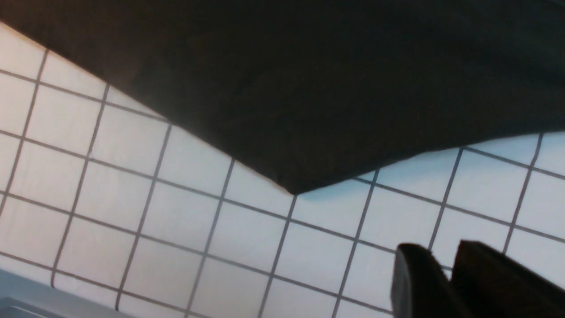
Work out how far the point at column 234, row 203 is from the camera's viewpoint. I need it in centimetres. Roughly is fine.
29cm
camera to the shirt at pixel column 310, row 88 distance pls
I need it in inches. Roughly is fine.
11in
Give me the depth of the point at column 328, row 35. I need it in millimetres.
273mm
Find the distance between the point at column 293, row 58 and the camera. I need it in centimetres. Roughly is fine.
28cm
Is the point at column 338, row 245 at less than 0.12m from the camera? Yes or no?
No
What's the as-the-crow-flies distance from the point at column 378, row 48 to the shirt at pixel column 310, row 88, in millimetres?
52mm
